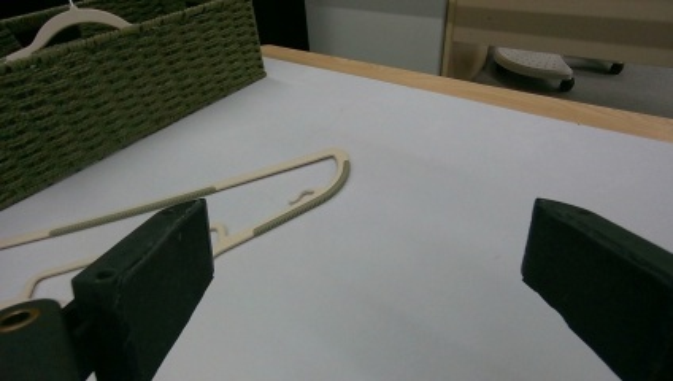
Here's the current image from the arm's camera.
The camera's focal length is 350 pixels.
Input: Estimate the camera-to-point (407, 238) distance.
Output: 0.269 meters
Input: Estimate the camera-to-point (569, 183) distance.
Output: 0.298 meters
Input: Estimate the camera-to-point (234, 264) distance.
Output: 0.266 meters
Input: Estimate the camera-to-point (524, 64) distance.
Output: 1.629 meters
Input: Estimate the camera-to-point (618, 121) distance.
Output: 0.394 meters
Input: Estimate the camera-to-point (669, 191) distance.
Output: 0.280 meters
